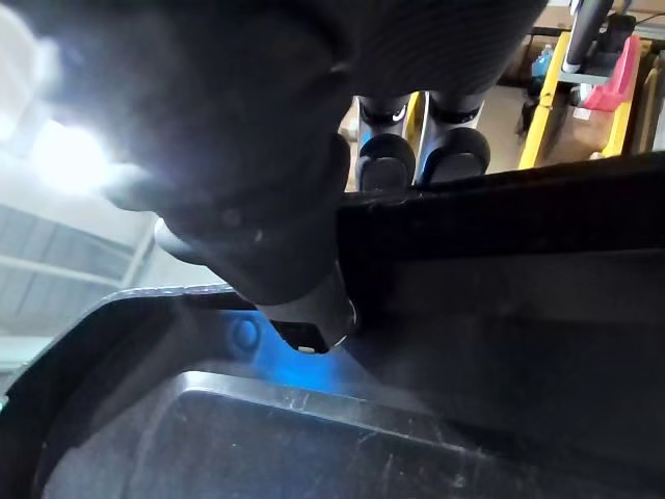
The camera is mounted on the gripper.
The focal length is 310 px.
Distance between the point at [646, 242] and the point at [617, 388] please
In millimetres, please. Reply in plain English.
The 3D distance between the point at [646, 242] and the point at [617, 388] comes to 44 mm.
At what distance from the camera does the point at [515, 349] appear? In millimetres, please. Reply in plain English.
The z-distance from the camera to the point at [515, 349] is 103 mm.
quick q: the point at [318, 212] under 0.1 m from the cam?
yes
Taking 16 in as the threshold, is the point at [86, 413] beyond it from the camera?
no
